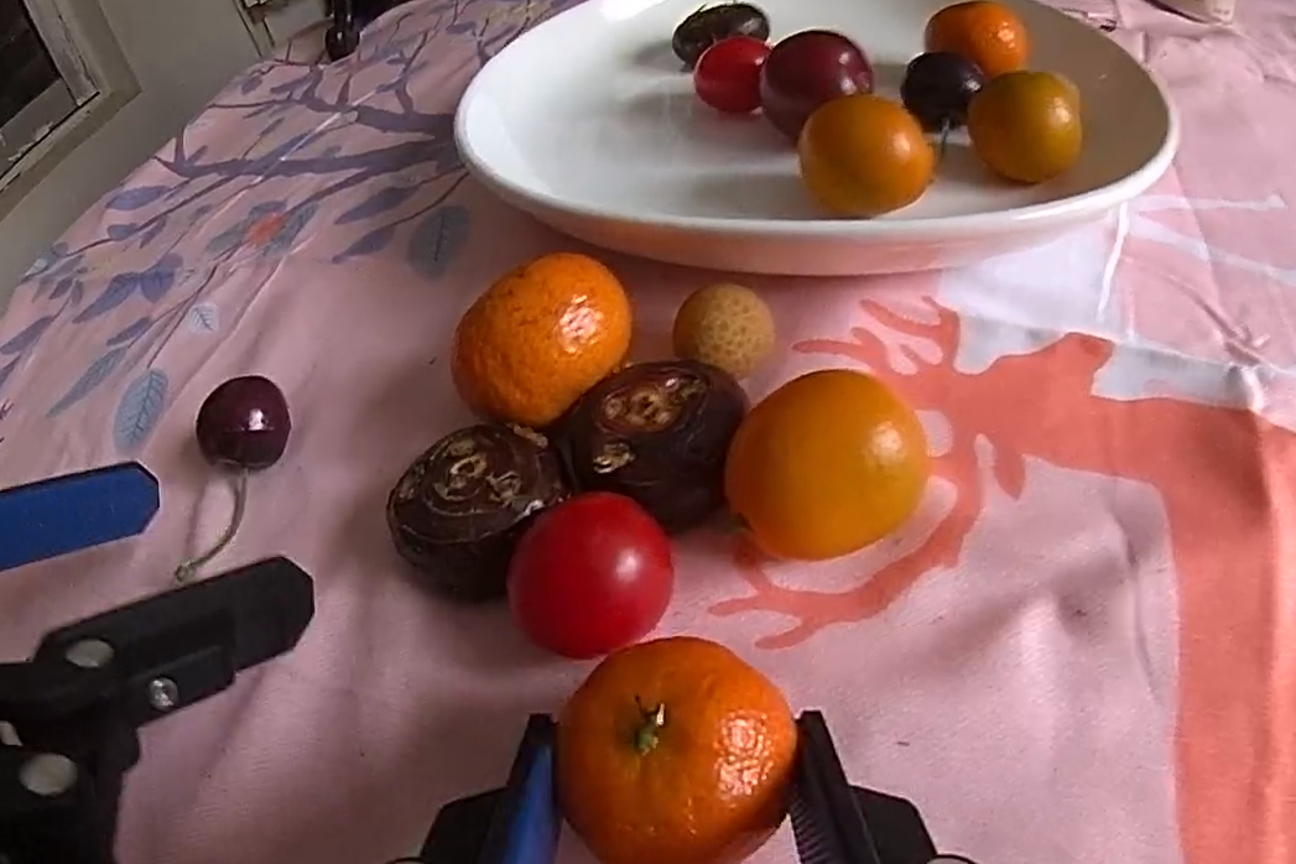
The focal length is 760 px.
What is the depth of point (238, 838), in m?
0.14
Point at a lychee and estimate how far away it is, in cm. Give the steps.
Pixel: (721, 332)
Endpoints: (679, 309), (775, 345)
Size in the image = √((775 − 679)² + (345 − 309)²) = 103 px
True size ≈ 2.4 cm
Distance from the camera = focal length × true size ÷ size in the image = 760 × 2.4 ÷ 103 = 17.7 cm
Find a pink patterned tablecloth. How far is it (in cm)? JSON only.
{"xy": [1248, 539], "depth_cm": 13.6}
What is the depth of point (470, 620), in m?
0.16
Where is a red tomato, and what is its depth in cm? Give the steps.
Pixel: (588, 572)
Endpoints: (513, 612), (669, 540)
Size in the image = √((669 − 513)² + (612 − 540)²) = 172 px
True size ≈ 3.2 cm
Distance from the camera = focal length × true size ÷ size in the image = 760 × 3.2 ÷ 172 = 14.1 cm
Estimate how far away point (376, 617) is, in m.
0.16
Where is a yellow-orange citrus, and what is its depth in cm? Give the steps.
Pixel: (823, 463)
Endpoints: (731, 513), (918, 419)
Size in the image = √((918 − 731)² + (513 − 419)²) = 209 px
True size ≈ 4.0 cm
Distance from the camera = focal length × true size ÷ size in the image = 760 × 4.0 ÷ 209 = 14.5 cm
